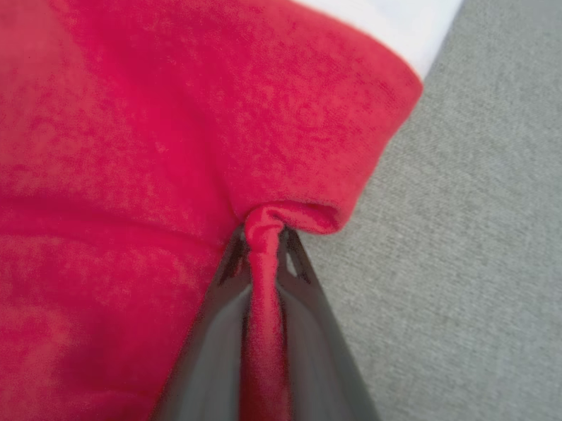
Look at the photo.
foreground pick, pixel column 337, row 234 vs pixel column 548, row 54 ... pixel column 337, row 234
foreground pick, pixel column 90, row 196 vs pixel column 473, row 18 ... pixel column 90, row 196
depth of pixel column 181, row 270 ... 9 cm
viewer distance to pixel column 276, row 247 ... 9 cm
